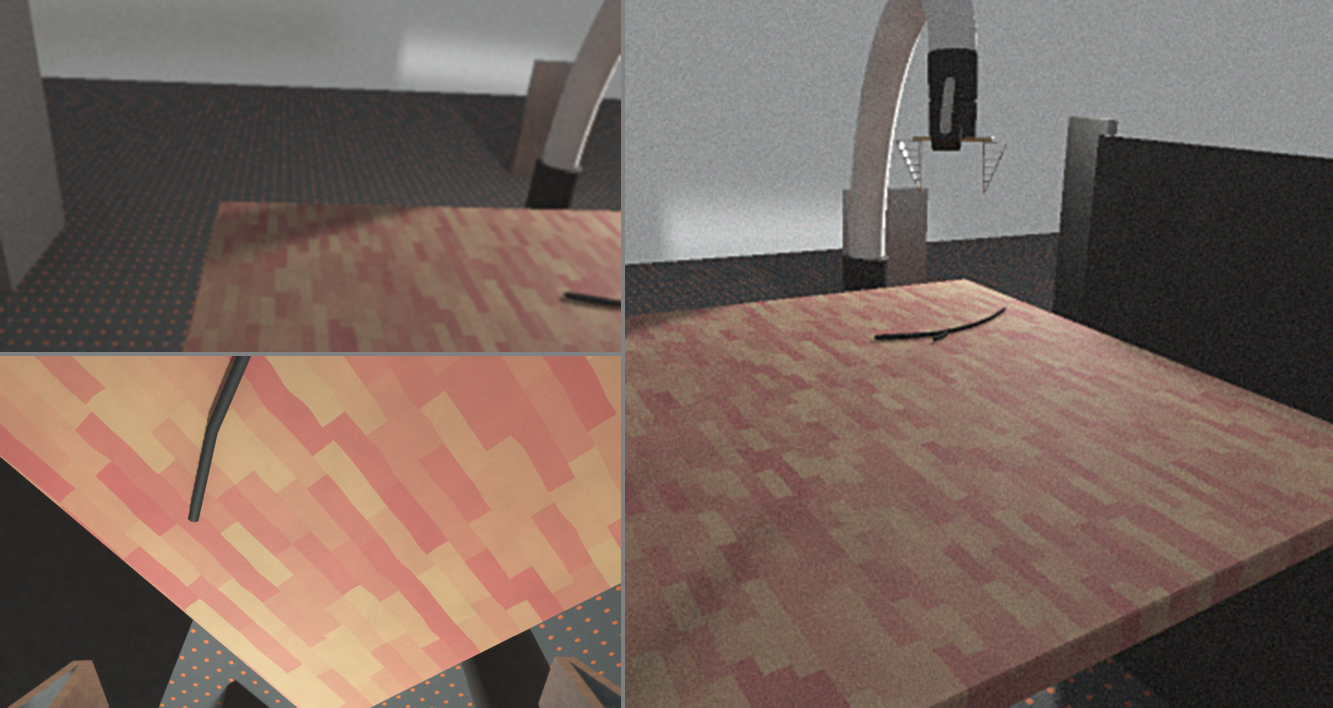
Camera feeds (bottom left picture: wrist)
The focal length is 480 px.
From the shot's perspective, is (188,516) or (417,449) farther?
(188,516)

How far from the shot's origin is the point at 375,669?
36.0 cm

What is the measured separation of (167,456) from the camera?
0.281 m

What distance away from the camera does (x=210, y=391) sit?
0.261 metres

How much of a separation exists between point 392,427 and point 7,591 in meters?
0.550

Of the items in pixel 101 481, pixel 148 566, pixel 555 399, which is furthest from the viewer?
pixel 148 566

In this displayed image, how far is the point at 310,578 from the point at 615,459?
194 mm

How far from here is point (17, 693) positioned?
1.749 feet

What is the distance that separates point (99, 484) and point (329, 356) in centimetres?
16.0

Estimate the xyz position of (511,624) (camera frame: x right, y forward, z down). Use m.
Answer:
(0.141, 0.333, 0.065)

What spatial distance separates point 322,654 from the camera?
356 millimetres

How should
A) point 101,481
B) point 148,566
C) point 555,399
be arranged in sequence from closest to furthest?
point 555,399
point 101,481
point 148,566

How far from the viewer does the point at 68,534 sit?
72.2cm

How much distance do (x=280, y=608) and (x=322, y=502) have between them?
0.291 feet

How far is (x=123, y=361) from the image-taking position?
0.255 meters

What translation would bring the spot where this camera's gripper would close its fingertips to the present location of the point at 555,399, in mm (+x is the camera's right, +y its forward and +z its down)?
(128, 159, -101)

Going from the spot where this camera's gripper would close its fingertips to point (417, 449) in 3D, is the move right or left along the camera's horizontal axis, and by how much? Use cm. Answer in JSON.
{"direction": "right", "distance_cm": 5.9}

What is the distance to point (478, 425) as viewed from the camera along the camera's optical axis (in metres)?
0.263

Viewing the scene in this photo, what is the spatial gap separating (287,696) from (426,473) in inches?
8.34

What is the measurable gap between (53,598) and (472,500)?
0.576 m

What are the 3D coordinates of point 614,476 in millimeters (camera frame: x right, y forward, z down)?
(175, 274, -32)

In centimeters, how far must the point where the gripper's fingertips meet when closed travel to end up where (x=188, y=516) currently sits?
22.4

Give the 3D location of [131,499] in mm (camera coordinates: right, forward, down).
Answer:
(-112, 297, -20)

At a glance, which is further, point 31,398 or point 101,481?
point 101,481

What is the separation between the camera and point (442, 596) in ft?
1.060
